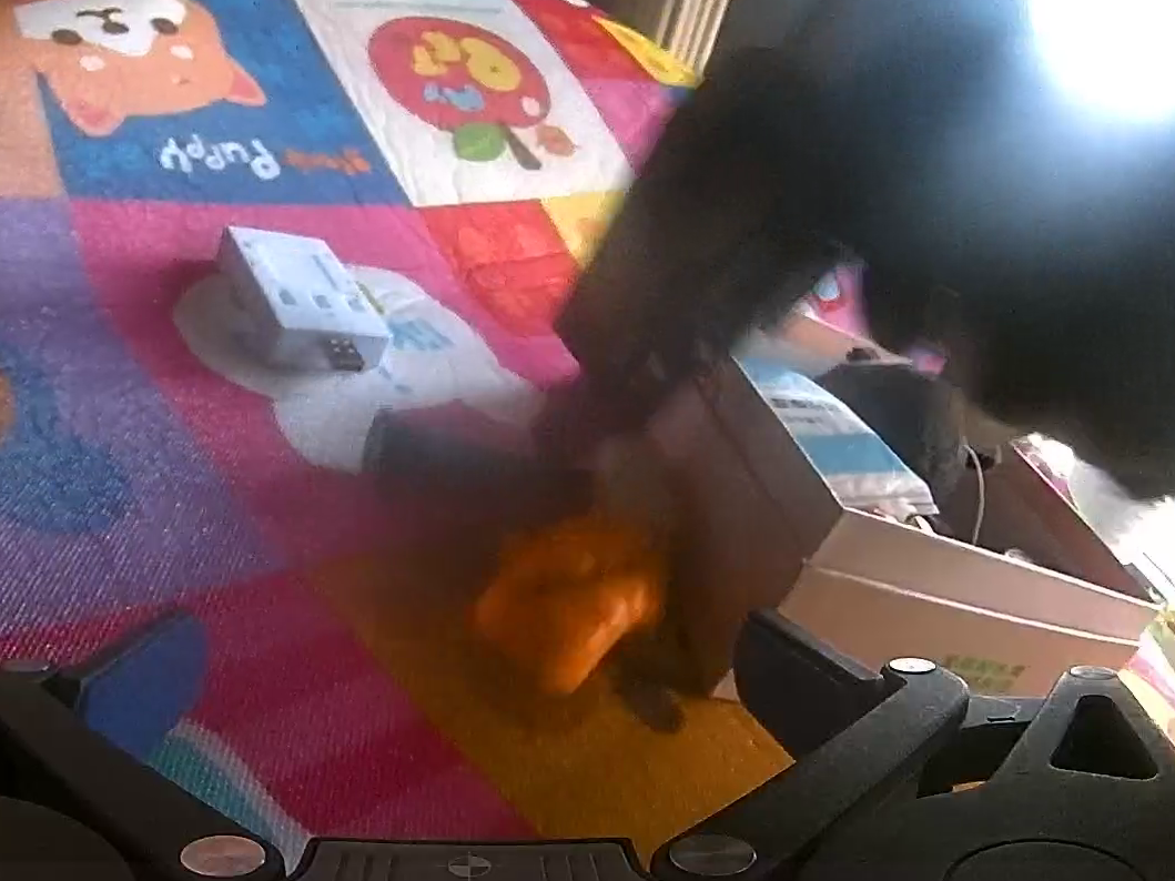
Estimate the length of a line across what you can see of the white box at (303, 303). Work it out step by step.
Real size ≈ 5.6 cm
Edges: (234, 293), (381, 315)
Size in the image = √((381 − 234)² + (315 − 293)²) = 149 px
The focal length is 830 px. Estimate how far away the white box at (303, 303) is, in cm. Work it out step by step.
Distance = focal length × real size / size in the image = 830 × 5.6 / 149 = 31.2 cm
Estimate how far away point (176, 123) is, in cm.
35.7
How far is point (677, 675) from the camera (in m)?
0.220
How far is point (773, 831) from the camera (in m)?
0.061
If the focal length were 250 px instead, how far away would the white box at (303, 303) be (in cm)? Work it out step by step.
Distance = focal length × real size / size in the image = 250 × 5.6 / 149 = 9.4 cm
